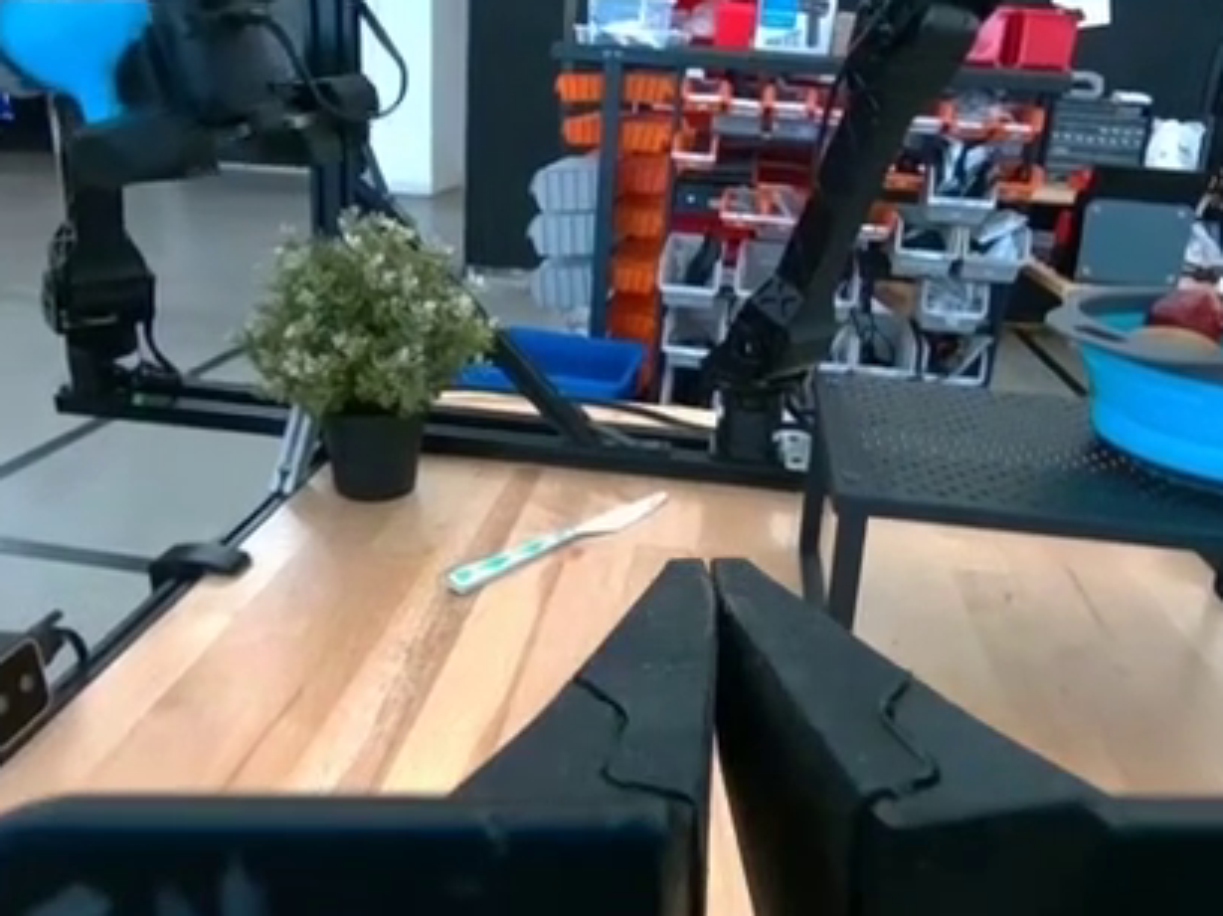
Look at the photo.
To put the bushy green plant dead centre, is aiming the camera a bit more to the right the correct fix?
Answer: no
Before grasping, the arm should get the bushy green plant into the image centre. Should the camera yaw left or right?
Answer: left
